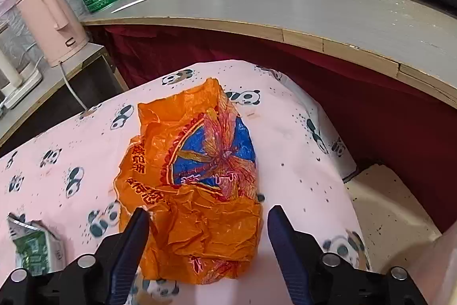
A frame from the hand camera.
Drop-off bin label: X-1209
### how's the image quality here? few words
Fairly clear, slightly soft

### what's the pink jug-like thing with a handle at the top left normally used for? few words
Holding and pouring liquids

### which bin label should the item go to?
It should go to the bin labelled X-1209.

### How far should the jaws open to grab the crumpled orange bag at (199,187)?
Approximately 9 centimetres.

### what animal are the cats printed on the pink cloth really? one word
Pandas

